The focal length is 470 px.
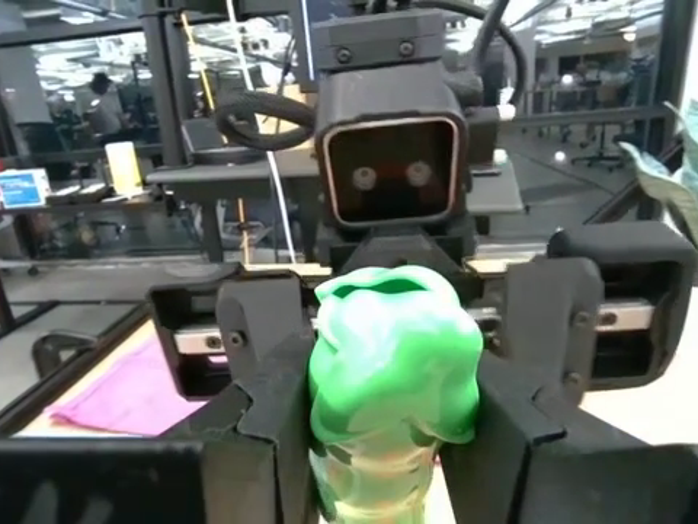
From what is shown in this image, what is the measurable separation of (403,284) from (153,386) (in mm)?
469

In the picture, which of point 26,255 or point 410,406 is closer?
point 410,406

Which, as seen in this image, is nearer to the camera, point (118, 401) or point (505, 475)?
point (505, 475)

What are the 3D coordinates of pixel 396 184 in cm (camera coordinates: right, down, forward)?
(1.7, -2.8, 17.4)

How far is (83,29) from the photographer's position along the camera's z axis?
322.1 centimetres

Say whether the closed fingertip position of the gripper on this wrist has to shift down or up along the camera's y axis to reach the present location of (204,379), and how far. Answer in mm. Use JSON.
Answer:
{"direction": "down", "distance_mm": 26}

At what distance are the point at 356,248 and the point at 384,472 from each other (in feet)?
0.354

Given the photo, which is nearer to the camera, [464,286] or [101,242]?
[464,286]

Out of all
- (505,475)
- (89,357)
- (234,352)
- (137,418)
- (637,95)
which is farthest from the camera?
(637,95)

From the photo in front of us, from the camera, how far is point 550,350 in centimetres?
13.8

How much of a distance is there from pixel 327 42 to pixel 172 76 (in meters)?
0.968

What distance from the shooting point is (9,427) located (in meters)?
0.419

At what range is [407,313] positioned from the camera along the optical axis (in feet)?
0.246

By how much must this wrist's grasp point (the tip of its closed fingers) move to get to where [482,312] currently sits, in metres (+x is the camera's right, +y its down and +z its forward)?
(0.042, -0.002, 0.060)

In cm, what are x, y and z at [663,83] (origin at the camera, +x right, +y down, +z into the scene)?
(212.5, -120.4, 324.9)

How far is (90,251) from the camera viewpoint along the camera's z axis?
3622 mm

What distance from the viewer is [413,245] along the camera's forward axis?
7.09 inches

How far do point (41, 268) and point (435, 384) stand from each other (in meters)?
4.374

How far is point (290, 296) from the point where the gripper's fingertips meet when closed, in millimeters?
50

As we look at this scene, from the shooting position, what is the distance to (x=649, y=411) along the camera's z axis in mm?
409

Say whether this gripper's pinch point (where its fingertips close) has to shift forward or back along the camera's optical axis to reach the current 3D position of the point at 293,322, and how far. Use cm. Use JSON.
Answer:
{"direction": "forward", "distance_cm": 4.0}

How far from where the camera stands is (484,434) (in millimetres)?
73

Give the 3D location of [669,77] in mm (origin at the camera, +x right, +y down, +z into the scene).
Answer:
(2135, -1227, 3208)

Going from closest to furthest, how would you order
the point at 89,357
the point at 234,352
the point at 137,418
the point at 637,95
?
the point at 234,352 < the point at 137,418 < the point at 89,357 < the point at 637,95

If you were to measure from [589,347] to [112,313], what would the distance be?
121.99 inches

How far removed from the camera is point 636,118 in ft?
10.914

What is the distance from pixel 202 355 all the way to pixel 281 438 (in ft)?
0.418
